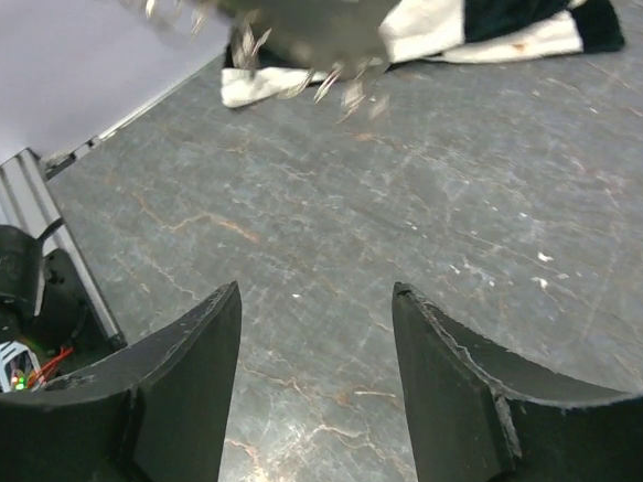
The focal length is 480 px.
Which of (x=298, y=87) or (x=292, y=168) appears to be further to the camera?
(x=298, y=87)

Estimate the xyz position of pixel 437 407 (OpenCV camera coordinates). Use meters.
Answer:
(0.024, 0.034, 0.097)

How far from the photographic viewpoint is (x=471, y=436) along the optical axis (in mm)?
76

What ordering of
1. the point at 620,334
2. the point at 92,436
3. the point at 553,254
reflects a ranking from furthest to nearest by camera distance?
the point at 553,254 > the point at 620,334 > the point at 92,436

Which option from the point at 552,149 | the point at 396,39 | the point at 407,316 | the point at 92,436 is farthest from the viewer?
the point at 396,39

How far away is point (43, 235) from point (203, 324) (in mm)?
521

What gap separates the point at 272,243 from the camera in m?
0.49

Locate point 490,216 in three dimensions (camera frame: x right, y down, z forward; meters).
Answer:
(0.159, -0.023, 0.450)

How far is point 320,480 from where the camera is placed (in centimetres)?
37.4

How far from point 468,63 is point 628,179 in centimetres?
21.9

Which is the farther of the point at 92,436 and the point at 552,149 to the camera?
the point at 552,149

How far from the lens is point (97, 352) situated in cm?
46.9

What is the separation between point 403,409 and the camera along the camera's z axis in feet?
1.27

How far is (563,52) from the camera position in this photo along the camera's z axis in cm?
52.3

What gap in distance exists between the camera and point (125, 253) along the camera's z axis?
536mm

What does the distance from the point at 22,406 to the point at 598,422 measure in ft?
0.17

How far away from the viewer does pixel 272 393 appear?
41.7 cm

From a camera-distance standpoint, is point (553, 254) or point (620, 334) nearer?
point (620, 334)

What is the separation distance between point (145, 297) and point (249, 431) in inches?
7.35

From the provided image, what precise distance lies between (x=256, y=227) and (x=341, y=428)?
0.732 ft

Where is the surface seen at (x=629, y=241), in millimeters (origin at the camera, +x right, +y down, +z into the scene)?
(265, 0, 408)

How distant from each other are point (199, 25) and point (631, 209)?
610mm

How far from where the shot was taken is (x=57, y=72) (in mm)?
632
